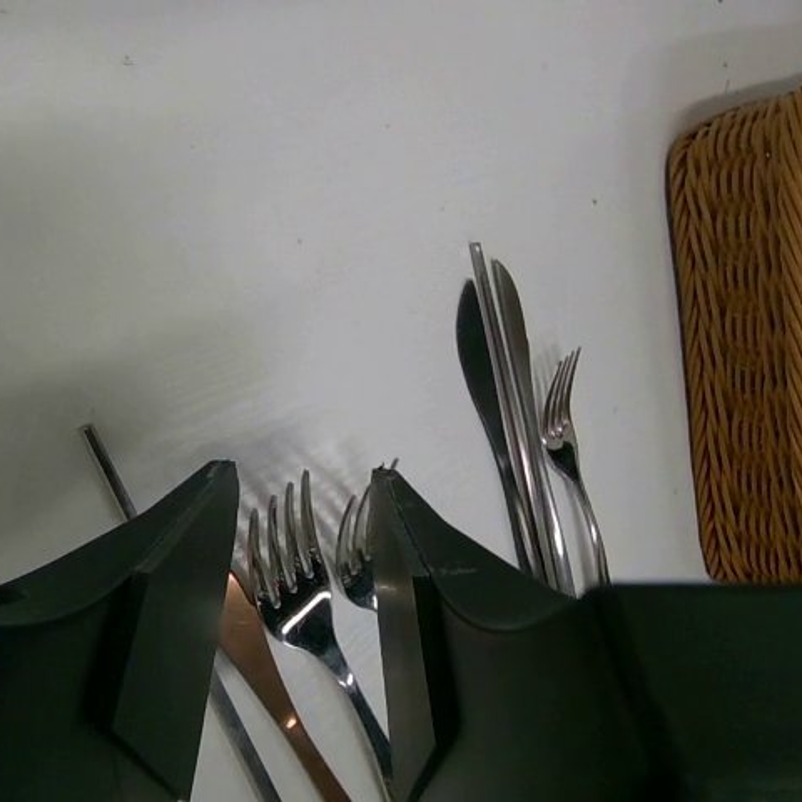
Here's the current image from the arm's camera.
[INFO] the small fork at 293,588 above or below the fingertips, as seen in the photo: Below
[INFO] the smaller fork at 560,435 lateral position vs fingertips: Right by 4.2 inches
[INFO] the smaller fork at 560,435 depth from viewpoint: 11.2 inches
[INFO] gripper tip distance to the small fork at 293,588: 2.4 inches
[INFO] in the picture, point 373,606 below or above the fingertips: Below
